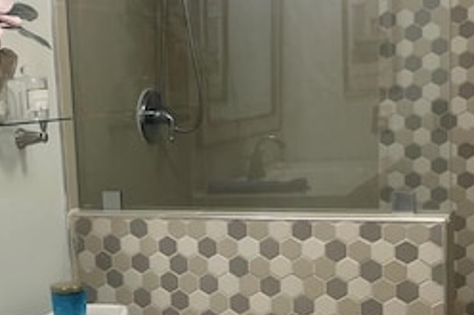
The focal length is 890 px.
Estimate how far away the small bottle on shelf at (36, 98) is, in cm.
217.5
